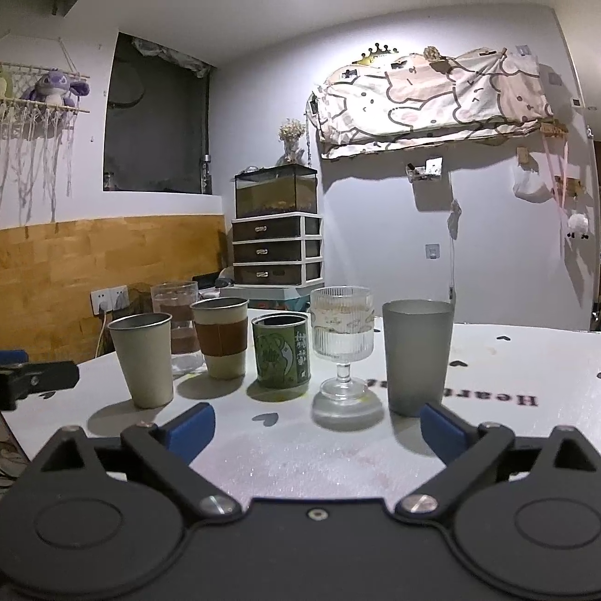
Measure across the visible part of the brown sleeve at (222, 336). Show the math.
Actual span ~ 4.3 cm
Edges: (221, 324), (224, 356)
Span in pixels = sqrt((224 - 221)**2 + (356 - 324)**2) = 32 px
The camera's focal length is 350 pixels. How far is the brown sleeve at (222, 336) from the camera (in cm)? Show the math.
Distance = focal length * actual span / span in pixels = 350 * 4.3 / 32 = 47.0 cm
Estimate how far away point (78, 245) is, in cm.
97.5
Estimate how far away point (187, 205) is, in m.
1.442
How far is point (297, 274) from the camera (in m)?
1.294
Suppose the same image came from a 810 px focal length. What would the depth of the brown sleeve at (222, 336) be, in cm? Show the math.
Distance = focal length * actual span / span in pixels = 810 * 4.3 / 32 = 108.8 cm
